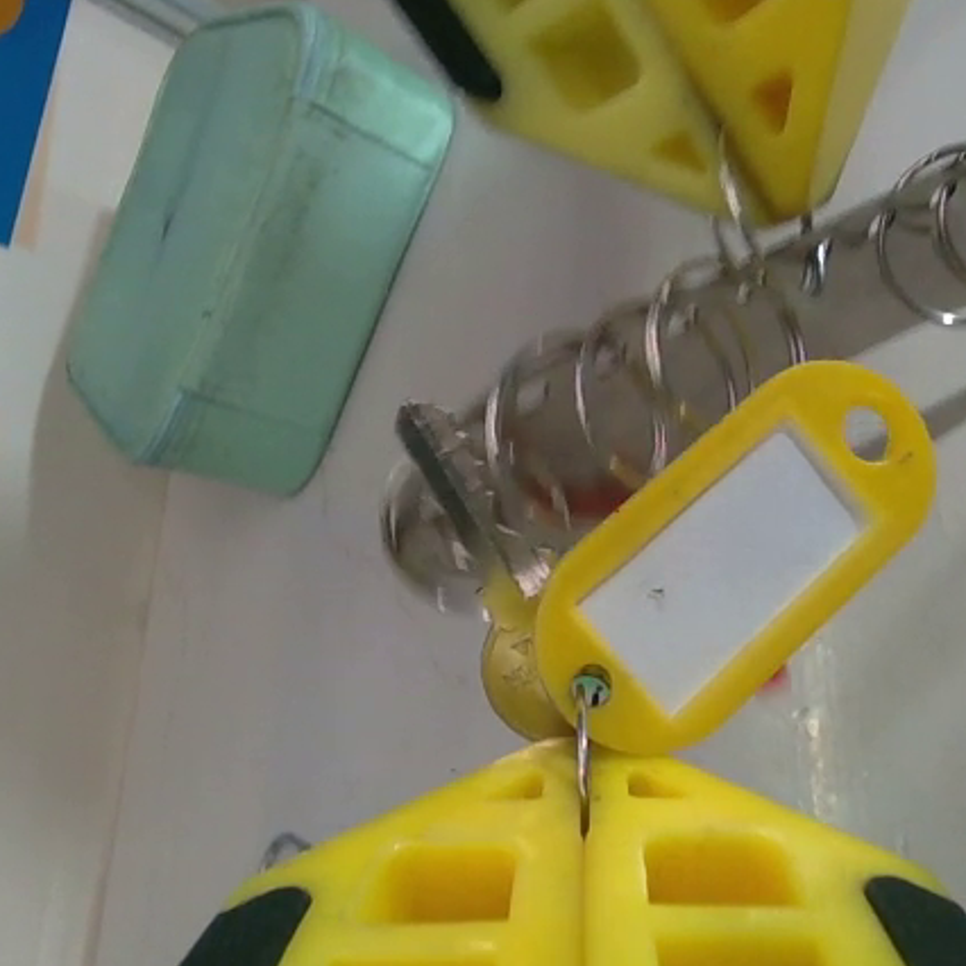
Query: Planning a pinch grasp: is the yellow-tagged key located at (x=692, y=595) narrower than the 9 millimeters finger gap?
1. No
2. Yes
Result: 1
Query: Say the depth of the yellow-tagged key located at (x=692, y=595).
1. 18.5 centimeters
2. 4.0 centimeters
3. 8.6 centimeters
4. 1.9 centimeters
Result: 3
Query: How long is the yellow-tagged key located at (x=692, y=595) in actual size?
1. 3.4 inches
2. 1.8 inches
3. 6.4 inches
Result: 2
